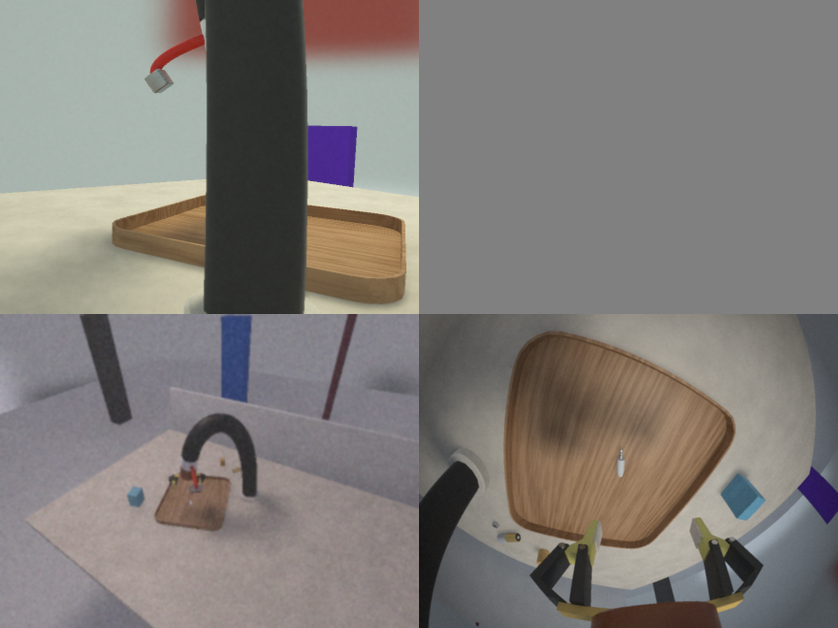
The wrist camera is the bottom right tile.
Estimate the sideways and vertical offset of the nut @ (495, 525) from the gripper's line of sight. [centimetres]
left 31.0 cm / down 11.6 cm

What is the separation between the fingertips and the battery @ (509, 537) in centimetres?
approx. 33.7 cm

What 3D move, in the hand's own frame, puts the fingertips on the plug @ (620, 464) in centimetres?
left 2.7 cm / up 2.1 cm / forward 9.2 cm

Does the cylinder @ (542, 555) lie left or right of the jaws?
left

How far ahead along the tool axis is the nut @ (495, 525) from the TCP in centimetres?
approx. 8.5 cm

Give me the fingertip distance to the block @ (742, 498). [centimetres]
approx. 21.8 cm

